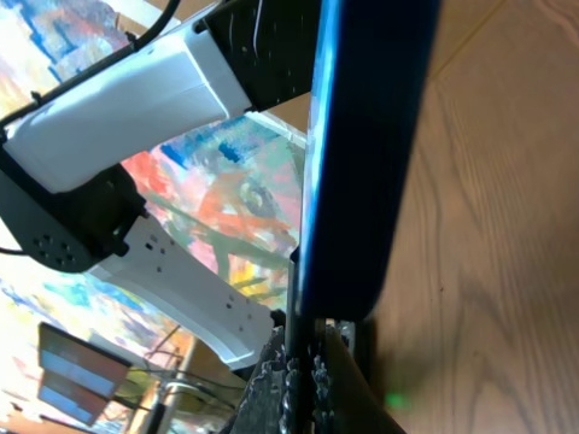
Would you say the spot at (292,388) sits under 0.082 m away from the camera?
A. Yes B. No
A.
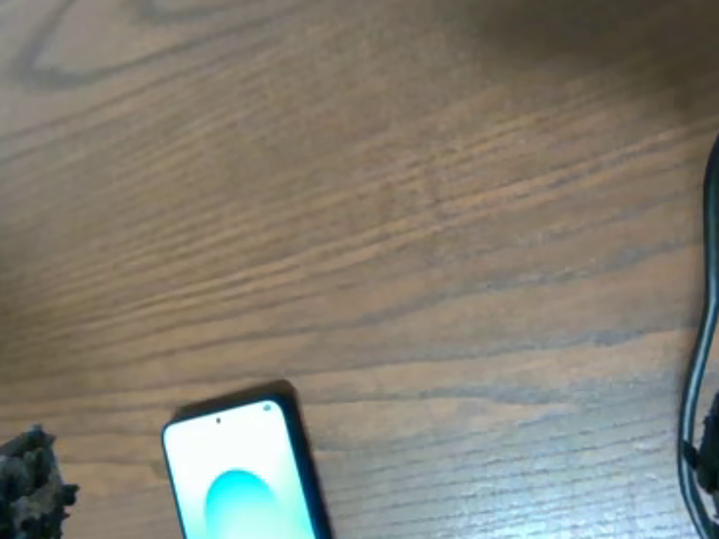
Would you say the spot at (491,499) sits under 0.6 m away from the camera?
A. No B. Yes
B.
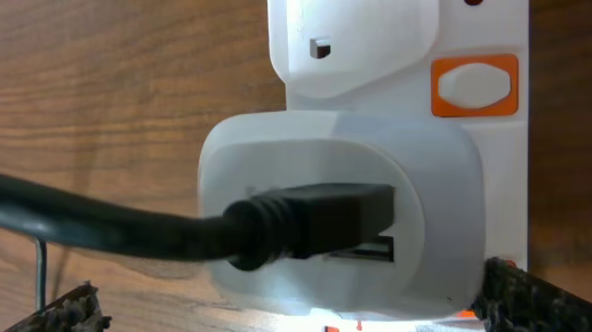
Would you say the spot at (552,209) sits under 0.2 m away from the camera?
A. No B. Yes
B.
